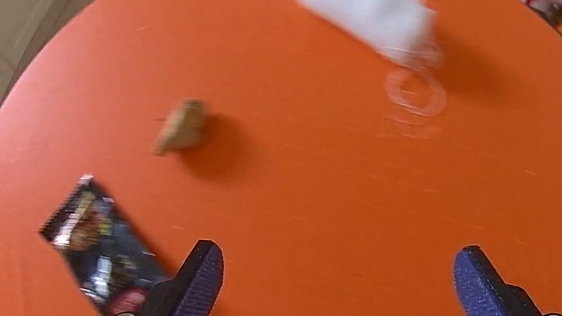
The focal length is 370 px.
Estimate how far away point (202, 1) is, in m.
0.267
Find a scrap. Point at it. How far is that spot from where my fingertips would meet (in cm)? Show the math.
Where the fingertips would meet: pixel (335, 248), depth ≈ 13.1 cm
Scrap: pixel (182, 125), depth ≈ 20.5 cm
Forward = object depth - fingertip depth = 20.5 - 13.1 = 7.4 cm
Right of the fingertips ≈ -9.1 cm
Down from the fingertips ≈ -5.1 cm
Total distance = sqrt(forward^2 + right^2 + down^2) = sqrt(7.4^2 + (-9.1)^2 + (-5.1)^2) = 12.8 cm
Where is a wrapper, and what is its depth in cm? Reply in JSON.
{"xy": [100, 250], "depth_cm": 18.5}
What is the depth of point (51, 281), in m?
0.177
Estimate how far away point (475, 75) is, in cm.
24.9
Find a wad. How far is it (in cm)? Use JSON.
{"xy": [364, 12], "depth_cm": 23.9}
